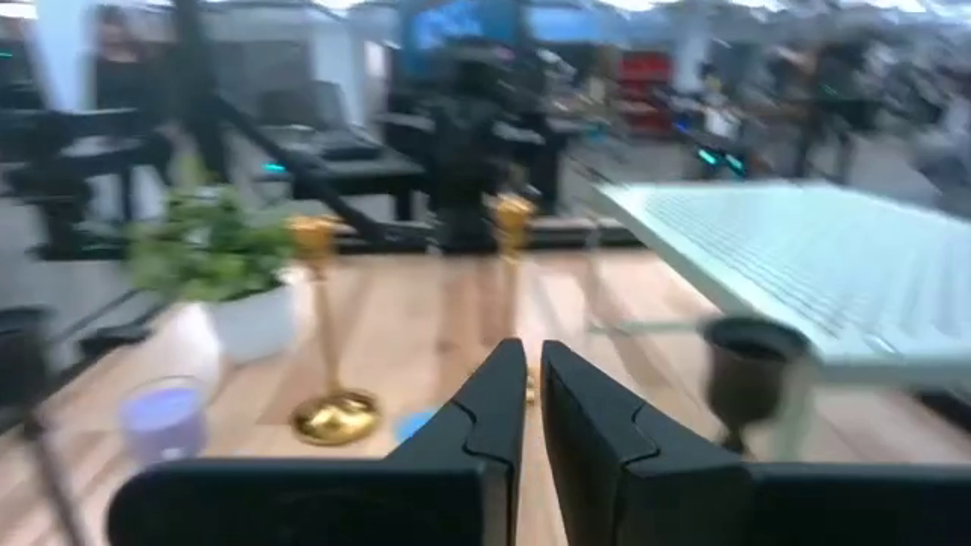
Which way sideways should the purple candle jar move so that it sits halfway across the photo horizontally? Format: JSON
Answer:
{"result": "right"}
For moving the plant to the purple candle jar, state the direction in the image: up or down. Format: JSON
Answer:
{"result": "down"}
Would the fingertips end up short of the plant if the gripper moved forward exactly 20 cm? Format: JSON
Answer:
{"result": true}
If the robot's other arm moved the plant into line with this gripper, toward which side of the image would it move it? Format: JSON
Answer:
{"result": "right"}
